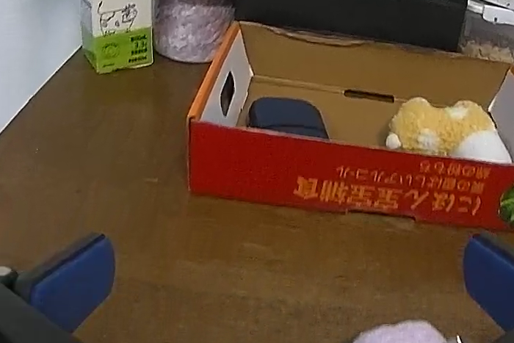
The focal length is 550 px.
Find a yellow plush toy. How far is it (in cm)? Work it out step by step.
Position in the image: (443, 128)
Edges: (389, 121), (498, 134)
Size in pixels = √((498 − 389)² + (134 − 121)²) = 110 px
Physical size ≈ 10.5 cm
Distance from the camera = focal length × physical size ÷ size in pixels = 550 × 10.5 ÷ 110 = 52.5 cm
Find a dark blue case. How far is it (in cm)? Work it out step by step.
Position in the image: (286, 117)
Edges: (248, 109), (323, 121)
Size in pixels = √((323 − 248)² + (121 − 109)²) = 76 px
Physical size ≈ 7.2 cm
Distance from the camera = focal length × physical size ÷ size in pixels = 550 × 7.2 ÷ 76 = 52.1 cm
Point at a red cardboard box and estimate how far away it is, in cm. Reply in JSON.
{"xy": [366, 186], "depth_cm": 42.2}
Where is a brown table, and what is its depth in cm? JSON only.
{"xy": [14, 172], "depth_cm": 43.4}
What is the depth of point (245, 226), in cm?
41.6
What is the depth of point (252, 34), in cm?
60.9
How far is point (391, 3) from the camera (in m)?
0.61
